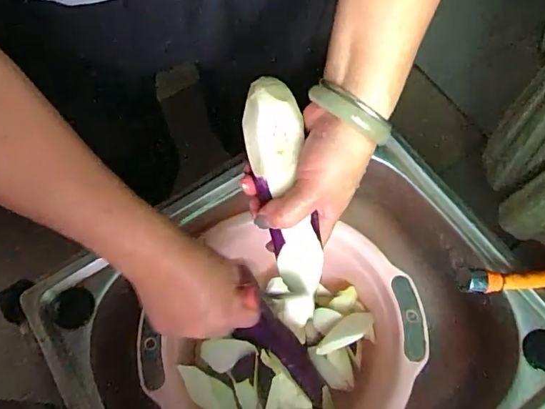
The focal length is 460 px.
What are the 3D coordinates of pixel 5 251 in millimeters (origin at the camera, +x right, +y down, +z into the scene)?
(-698, 122, 1223)

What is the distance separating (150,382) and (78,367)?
0.228 feet

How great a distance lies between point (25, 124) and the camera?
287mm

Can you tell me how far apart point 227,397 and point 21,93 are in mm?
353

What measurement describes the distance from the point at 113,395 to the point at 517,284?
392 mm

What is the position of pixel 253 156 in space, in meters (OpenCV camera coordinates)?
(-0.015, -0.037, 0.357)

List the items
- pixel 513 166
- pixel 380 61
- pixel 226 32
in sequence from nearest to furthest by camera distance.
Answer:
pixel 380 61 → pixel 226 32 → pixel 513 166

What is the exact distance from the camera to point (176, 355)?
1.611 feet

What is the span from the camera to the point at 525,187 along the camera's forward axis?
2.613 feet

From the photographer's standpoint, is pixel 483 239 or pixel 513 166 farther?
pixel 513 166

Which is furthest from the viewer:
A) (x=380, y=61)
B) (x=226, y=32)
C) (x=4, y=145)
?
(x=226, y=32)

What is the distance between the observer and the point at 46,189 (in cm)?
30.3

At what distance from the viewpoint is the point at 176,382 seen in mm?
471

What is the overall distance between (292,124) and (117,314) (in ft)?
0.883

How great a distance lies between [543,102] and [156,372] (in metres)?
0.722

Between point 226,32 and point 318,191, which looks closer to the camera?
point 318,191

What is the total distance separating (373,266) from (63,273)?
323 mm

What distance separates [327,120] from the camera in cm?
33.3

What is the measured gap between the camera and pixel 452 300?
539 mm

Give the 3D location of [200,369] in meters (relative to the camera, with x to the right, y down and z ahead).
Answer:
(-0.077, 0.176, 0.493)

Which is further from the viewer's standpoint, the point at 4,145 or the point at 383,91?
the point at 383,91

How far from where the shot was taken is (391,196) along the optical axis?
58.3cm

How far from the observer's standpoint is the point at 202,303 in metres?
0.373
